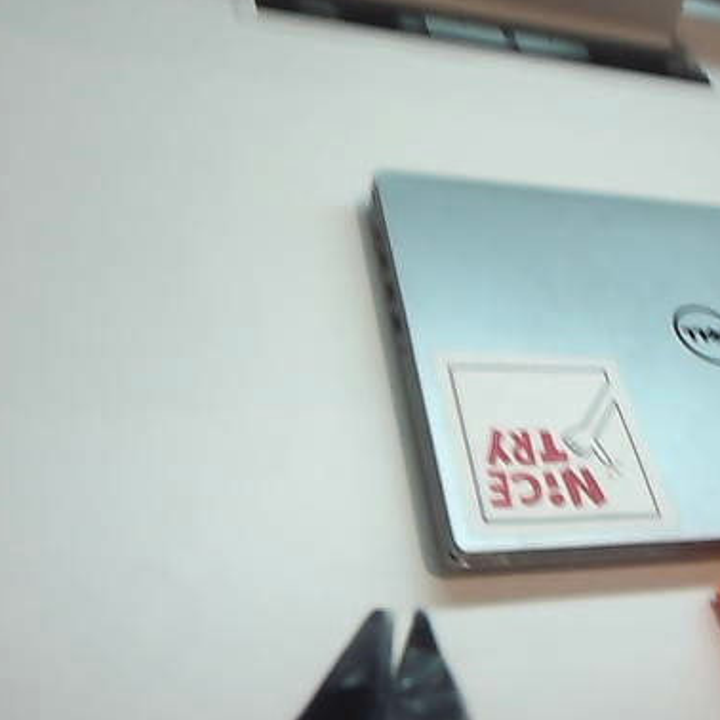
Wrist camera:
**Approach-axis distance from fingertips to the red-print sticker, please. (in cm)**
22.4 cm

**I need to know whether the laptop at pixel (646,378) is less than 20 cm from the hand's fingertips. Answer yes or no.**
No

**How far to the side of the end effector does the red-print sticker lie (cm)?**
3.7 cm right

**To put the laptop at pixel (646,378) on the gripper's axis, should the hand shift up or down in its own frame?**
Down

